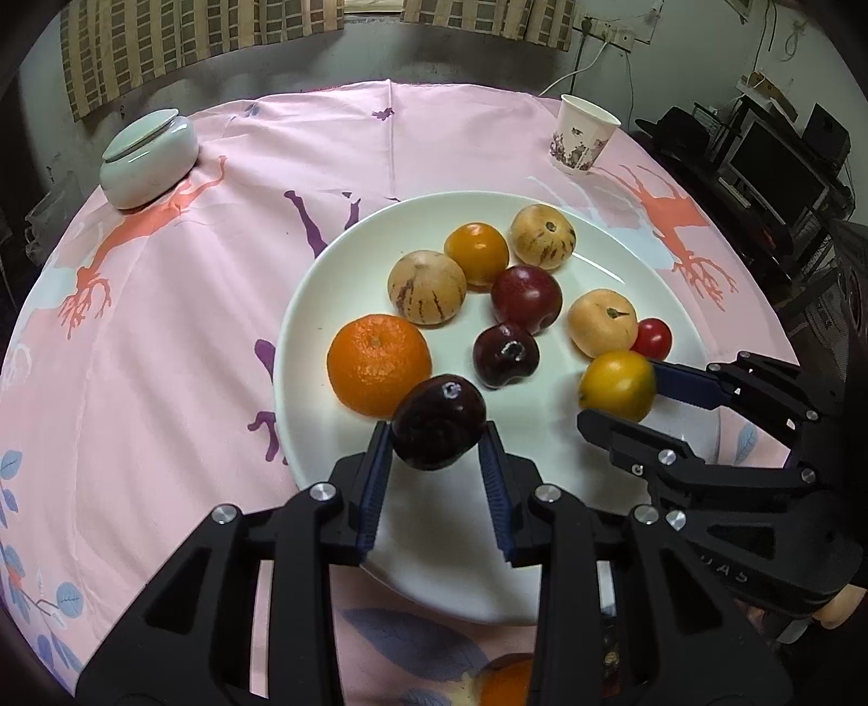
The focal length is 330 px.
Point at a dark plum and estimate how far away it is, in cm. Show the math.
Location: (438, 422)
Edge pixels: (397, 454), (477, 389)
Apparent span = √((477 - 397)² + (454 - 389)²) = 103 px
True span ≈ 3.6 cm
Depth = focal length × true span / apparent span = 330 × 3.6 / 103 = 11.5 cm
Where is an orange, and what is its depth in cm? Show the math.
Location: (378, 356)
Edge pixels: (339, 399), (413, 324)
Apparent span = √((413 - 339)² + (399 - 324)²) = 105 px
True span ≈ 4.5 cm
Depth = focal length × true span / apparent span = 330 × 4.5 / 105 = 14.1 cm
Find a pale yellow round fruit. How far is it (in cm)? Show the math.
Location: (426, 283)
Edge pixels: (392, 268), (460, 306)
Apparent span = √((460 - 392)² + (306 - 268)²) = 78 px
True span ≈ 4.1 cm
Depth = focal length × true span / apparent span = 330 × 4.1 / 78 = 17.3 cm
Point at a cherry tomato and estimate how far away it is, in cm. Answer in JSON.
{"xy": [655, 336], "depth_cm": 17.4}
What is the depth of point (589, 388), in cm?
14.3
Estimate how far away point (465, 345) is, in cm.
18.6
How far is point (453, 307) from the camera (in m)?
0.175
